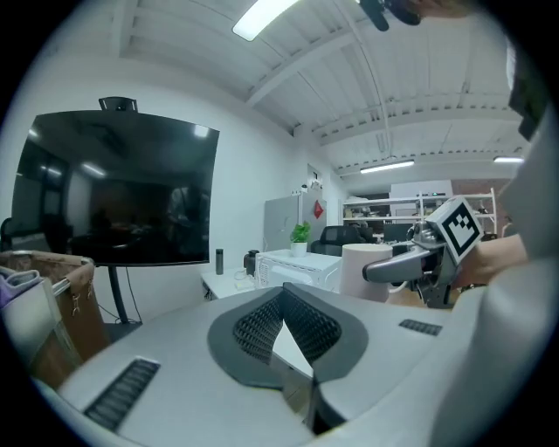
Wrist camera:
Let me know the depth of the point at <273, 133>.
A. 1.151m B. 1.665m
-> B
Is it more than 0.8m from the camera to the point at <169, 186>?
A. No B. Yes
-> A
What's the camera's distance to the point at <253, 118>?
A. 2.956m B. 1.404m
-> B
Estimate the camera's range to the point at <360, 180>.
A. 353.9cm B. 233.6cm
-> A
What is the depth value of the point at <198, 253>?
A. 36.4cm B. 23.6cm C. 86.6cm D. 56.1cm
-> D
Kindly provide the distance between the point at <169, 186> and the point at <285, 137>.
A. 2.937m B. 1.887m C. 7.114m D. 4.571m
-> B
